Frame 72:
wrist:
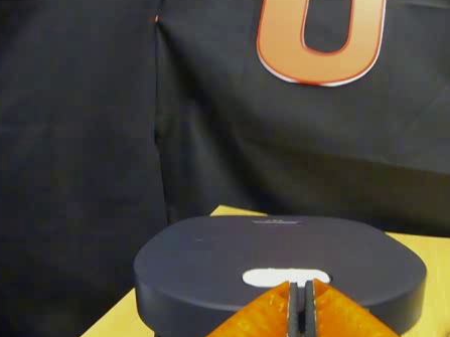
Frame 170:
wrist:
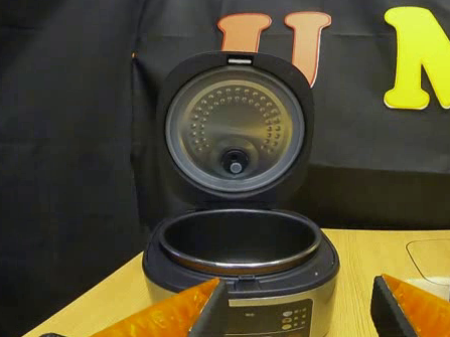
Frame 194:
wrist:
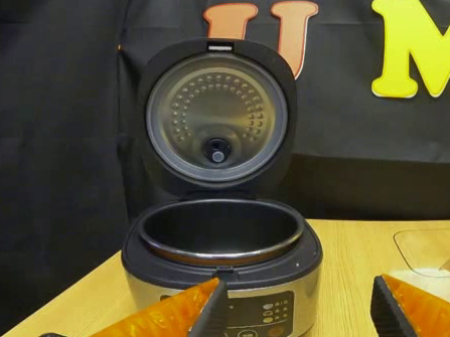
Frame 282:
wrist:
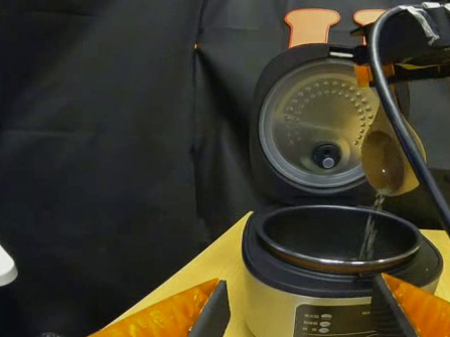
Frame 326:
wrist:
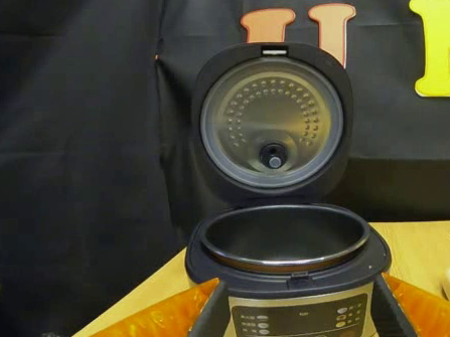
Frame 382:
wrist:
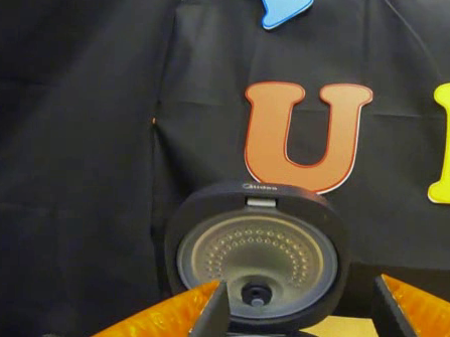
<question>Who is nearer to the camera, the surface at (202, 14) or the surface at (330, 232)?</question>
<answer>the surface at (330, 232)</answer>
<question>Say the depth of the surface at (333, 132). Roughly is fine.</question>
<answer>~654 mm</answer>
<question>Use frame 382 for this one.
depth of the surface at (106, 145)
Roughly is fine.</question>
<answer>~809 mm</answer>
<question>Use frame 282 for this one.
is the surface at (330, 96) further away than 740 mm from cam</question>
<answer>no</answer>
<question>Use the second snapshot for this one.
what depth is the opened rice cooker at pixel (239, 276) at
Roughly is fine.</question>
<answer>~272 mm</answer>
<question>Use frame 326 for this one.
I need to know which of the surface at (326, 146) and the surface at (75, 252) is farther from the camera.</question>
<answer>the surface at (75, 252)</answer>
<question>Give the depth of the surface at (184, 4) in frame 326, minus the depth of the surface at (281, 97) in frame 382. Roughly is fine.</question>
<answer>134 mm</answer>
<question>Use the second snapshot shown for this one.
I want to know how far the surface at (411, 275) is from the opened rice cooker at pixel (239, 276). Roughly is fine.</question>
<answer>~369 mm</answer>
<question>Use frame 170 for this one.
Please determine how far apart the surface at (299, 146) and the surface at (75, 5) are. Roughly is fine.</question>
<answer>~806 mm</answer>
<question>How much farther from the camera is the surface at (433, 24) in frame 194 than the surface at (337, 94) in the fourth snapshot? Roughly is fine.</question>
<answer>155 mm</answer>
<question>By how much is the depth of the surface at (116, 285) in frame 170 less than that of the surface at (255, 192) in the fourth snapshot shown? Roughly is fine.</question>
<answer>400 mm</answer>
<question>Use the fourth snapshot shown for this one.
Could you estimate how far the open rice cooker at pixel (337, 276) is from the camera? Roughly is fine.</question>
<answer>~246 mm</answer>
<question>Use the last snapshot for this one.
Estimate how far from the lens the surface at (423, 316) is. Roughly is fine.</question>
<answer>~93 mm</answer>
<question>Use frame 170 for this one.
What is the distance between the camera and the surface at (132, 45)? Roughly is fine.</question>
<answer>~893 mm</answer>
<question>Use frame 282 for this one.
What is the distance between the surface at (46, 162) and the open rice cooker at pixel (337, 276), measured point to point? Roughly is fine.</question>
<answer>~786 mm</answer>
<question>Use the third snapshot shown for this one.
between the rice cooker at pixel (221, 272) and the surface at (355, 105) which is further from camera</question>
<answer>the surface at (355, 105)</answer>
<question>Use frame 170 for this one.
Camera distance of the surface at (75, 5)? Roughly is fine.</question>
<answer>~742 mm</answer>
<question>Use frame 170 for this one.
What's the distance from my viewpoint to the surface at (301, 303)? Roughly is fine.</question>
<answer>~260 mm</answer>
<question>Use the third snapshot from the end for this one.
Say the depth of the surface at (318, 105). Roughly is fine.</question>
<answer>~389 mm</answer>
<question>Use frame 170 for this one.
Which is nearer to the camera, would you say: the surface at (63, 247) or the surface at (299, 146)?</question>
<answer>the surface at (299, 146)</answer>
